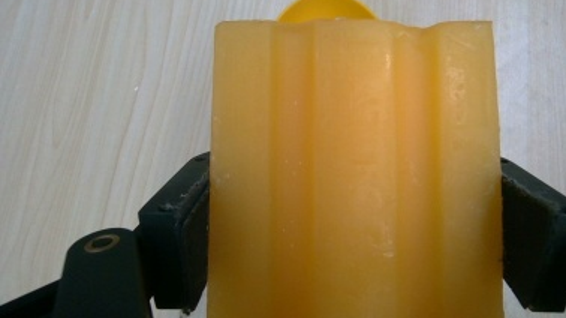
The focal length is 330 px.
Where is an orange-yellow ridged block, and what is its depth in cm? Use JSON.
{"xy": [355, 234], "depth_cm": 7.1}
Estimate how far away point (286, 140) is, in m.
0.074
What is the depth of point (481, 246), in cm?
7.3
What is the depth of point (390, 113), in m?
0.073
